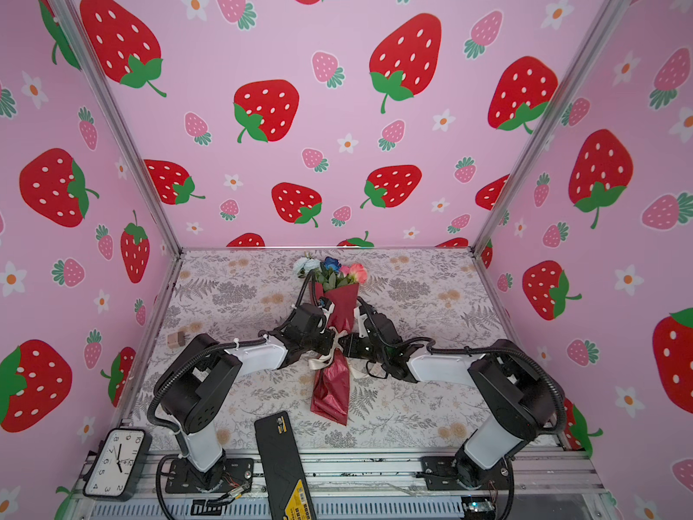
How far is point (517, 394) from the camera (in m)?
0.47
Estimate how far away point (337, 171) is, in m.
1.03
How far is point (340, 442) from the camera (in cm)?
80.3
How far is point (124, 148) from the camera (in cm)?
92.3
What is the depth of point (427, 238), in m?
1.26
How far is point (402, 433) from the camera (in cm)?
81.9
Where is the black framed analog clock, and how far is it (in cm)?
(120, 453), 76.3 cm
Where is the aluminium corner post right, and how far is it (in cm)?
(480, 243), 124.2 cm
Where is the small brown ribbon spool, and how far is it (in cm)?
(179, 336), 98.8 cm
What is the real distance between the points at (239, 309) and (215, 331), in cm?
10.8
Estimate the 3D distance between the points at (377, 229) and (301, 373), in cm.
62.1
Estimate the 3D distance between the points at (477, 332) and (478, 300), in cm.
14.0
